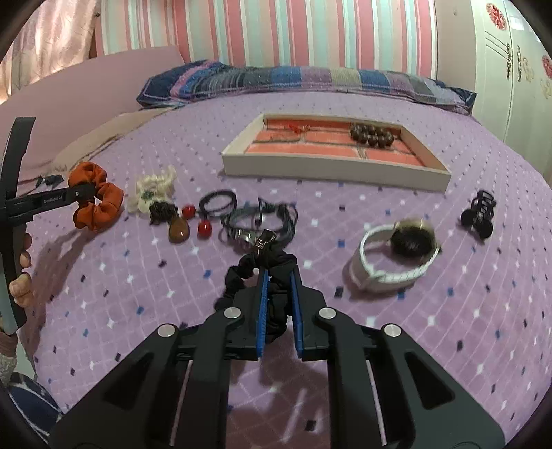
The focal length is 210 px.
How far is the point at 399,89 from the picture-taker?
87.3 centimetres

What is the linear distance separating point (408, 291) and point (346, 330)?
0.110 metres

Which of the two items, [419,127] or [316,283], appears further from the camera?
[419,127]

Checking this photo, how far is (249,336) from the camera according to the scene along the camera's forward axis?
0.070 meters

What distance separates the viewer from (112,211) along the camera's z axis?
0.711 feet

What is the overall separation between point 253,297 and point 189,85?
1.462 metres

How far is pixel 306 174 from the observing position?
273 mm

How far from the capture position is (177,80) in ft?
3.735

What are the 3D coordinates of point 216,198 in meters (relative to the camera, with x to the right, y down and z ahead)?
(-0.074, -0.027, 0.260)

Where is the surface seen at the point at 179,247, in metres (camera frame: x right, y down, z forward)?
(-0.097, 0.028, 0.198)

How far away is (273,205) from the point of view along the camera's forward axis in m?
0.223

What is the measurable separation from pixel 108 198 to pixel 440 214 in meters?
0.422

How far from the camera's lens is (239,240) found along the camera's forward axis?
0.189 meters

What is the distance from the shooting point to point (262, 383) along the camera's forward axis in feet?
0.345

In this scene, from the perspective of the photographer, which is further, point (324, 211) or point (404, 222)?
point (324, 211)

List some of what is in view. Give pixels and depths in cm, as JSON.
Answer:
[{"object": "black scrunchie", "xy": [276, 266], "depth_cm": 12.2}, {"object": "tray", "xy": [331, 169], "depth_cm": 26.2}]

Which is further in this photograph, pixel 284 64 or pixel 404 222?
pixel 284 64

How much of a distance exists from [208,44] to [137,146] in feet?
5.232
